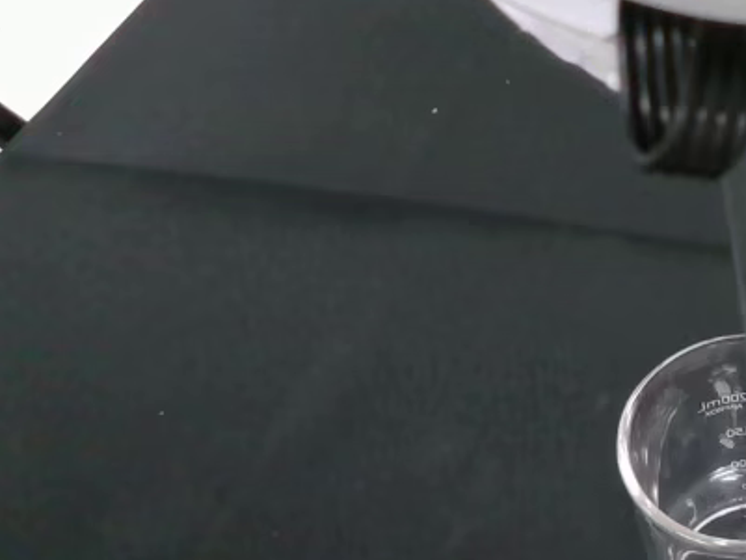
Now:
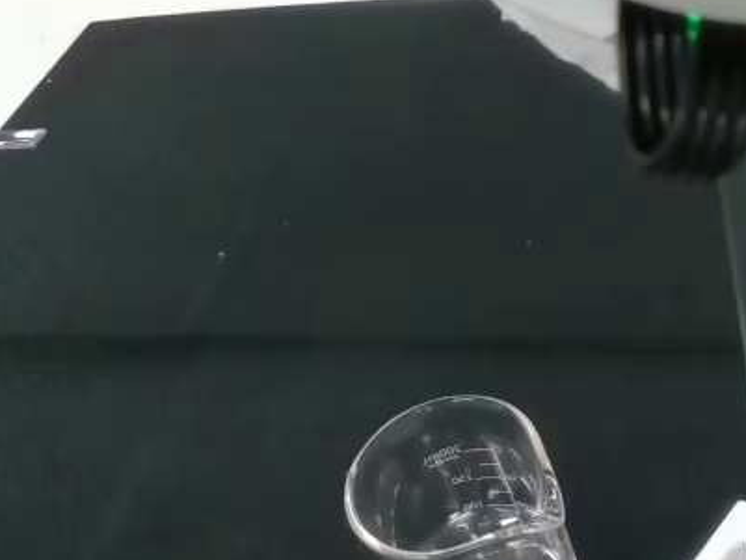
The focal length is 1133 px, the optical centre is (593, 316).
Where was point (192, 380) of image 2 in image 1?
[398, 254]
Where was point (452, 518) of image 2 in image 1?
[720, 471]
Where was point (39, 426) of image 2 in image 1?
[229, 284]
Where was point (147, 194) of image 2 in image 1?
[355, 32]
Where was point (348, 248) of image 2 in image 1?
[580, 120]
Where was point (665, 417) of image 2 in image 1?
out of view
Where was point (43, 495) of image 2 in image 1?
[229, 364]
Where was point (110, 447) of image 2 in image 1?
[305, 319]
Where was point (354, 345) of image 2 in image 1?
[584, 236]
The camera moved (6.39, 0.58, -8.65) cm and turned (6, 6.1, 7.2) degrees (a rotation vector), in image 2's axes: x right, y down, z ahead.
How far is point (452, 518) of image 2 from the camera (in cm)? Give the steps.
In image 1: (720, 471)
Lens distortion: small
Corrected for the turn = (720, 471) rotated by (-6, -6.1, -7.2) degrees = (626, 582)
Disparity in x = 626 − 452 = 174 px
Pixels from centre = 626 − 593 = 33 px
Depth = (focal length × move right − pixels from centre × move ahead) ÷ disparity = (1133 × 6.39 − 33 × (-8.65)) ÷ 174 = (7239.87 − (-285.45)) ÷ 174 = 7525.32 ÷ 174 = 43.2 cm
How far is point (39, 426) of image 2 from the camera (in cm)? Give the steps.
In image 1: (229, 284)
Lens distortion: too large to triangulate
Depth ≈ 56.9 cm
